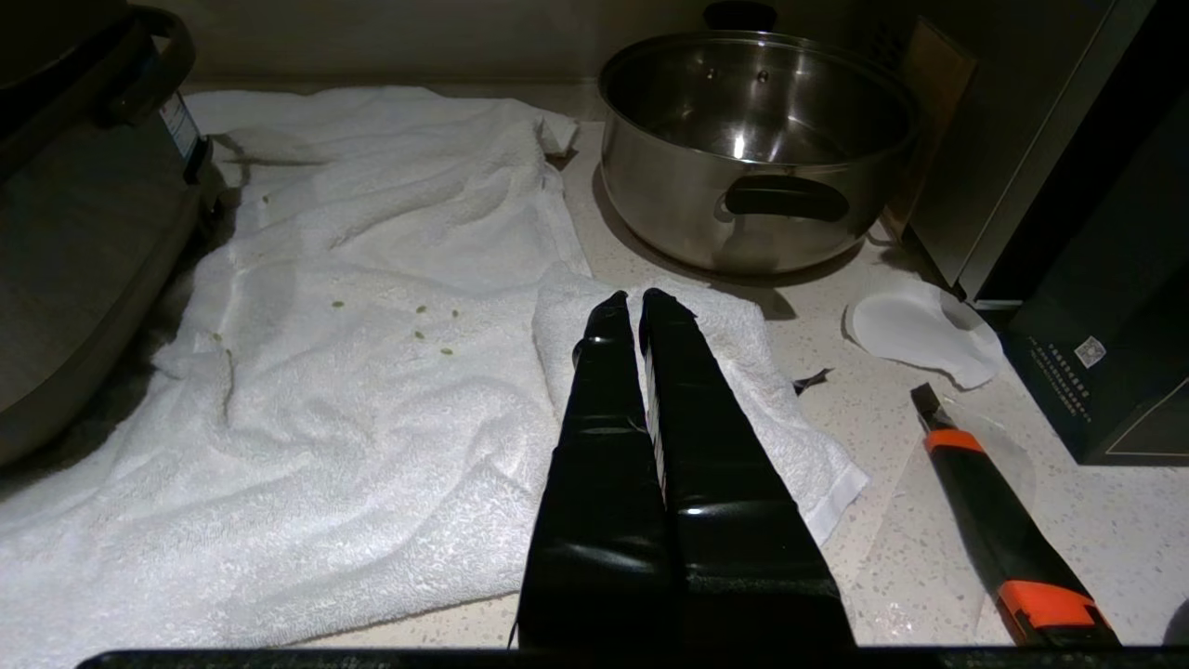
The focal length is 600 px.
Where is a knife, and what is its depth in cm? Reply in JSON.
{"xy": [1046, 605], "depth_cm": 28.3}
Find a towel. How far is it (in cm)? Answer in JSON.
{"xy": [299, 505], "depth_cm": 32.1}
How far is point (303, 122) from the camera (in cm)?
60.3
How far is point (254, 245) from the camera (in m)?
0.46
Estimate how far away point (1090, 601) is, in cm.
28.6
